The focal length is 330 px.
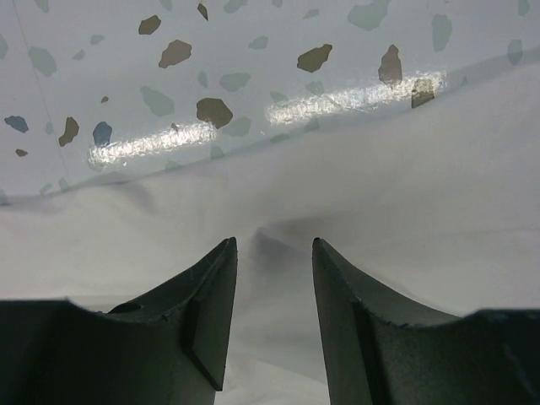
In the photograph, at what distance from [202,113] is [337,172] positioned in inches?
3.26

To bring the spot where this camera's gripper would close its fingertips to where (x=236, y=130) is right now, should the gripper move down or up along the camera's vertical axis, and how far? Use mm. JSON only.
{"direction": "up", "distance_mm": 61}

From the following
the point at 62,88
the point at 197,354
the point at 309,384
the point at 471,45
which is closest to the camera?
the point at 197,354

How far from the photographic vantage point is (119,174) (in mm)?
201

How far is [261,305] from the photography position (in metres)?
0.207

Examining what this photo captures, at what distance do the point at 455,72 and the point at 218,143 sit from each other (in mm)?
130

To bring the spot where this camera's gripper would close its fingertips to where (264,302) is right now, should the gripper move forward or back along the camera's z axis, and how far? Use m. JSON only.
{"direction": "forward", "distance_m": 0.057}

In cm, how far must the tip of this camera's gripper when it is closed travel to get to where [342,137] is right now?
7.4

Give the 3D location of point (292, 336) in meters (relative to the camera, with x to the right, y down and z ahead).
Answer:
(0.010, 0.081, 0.209)

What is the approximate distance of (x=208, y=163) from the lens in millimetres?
192

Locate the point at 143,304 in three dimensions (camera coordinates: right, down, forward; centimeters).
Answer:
(-3.1, 2.3, 7.8)

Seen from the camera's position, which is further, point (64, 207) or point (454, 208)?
point (64, 207)

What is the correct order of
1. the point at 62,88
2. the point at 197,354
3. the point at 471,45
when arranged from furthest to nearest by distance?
the point at 62,88 → the point at 471,45 → the point at 197,354

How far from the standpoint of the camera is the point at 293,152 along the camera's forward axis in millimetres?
185

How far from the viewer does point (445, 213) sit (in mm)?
182

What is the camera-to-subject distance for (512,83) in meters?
0.164

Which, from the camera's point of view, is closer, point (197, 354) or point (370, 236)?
point (197, 354)

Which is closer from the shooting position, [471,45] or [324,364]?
[471,45]

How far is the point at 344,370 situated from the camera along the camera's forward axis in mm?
83

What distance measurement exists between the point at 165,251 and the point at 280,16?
0.150m

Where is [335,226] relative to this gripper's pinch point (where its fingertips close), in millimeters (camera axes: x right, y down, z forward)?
(35, -7, 42)

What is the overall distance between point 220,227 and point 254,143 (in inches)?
2.13

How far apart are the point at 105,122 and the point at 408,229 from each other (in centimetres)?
18.7

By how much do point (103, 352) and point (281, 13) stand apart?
177 mm

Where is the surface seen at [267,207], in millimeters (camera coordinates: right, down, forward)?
(-5, 0, 193)

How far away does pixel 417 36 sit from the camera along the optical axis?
0.166 m

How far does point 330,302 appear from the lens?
10.4 centimetres
